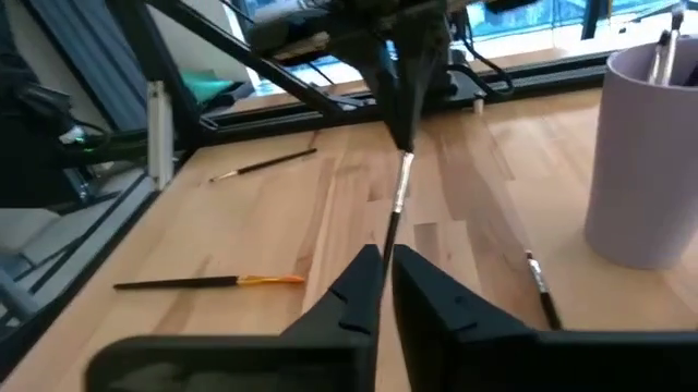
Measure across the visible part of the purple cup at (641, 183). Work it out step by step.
Actual size: about 14.1 cm
Edges: (641, 46), (641, 268)
Size in the image = 268 - 46 = 222 px
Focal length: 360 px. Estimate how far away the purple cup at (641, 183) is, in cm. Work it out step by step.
Distance = focal length * actual size / size in the image = 360 * 14.1 / 222 = 22.9 cm
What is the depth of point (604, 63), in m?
0.47
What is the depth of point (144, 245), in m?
0.37
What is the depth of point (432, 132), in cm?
43.8
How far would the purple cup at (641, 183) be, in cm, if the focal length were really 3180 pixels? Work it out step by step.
Distance = focal length * actual size / size in the image = 3180 * 14.1 / 222 = 202.0 cm
